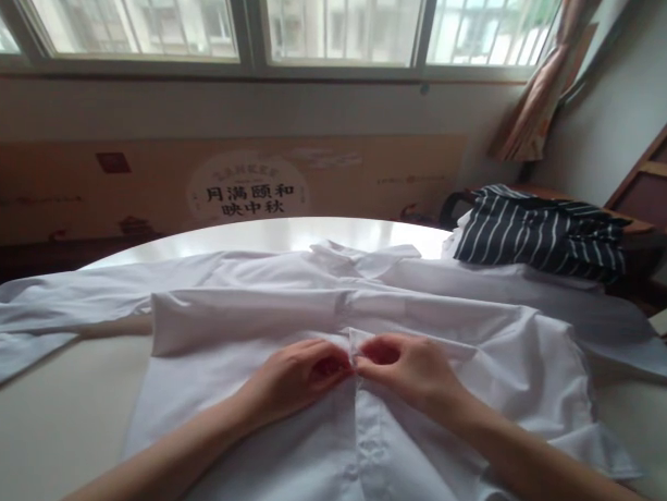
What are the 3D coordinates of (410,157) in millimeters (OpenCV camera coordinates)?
(361, -558, 1765)

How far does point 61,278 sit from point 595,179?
1935mm

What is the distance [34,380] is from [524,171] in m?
2.212

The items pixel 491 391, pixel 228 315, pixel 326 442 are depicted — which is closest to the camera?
pixel 326 442

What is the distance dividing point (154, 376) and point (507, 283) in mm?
409

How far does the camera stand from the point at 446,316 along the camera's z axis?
0.355 m

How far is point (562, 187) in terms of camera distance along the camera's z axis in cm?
175.2

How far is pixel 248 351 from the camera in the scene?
35.0 cm

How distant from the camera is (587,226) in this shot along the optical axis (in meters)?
0.460

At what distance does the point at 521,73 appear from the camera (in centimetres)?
163.6

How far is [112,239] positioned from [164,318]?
1467mm

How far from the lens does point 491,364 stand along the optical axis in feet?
1.006

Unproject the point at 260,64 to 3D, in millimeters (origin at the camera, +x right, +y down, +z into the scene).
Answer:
(-267, -873, 1461)

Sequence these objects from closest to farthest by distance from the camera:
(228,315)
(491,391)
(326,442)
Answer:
(326,442) < (491,391) < (228,315)

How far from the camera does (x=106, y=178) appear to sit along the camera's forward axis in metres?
1.451

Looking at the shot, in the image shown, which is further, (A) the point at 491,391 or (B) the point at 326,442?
(A) the point at 491,391

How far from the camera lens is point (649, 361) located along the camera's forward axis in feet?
1.118

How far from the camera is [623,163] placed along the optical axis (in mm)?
1511

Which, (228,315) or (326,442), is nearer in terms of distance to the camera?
(326,442)

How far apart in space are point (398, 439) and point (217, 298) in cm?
27.1

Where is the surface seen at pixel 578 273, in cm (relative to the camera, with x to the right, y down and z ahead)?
(27.5, 3.5, 38.6)

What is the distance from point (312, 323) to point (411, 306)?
0.374 ft
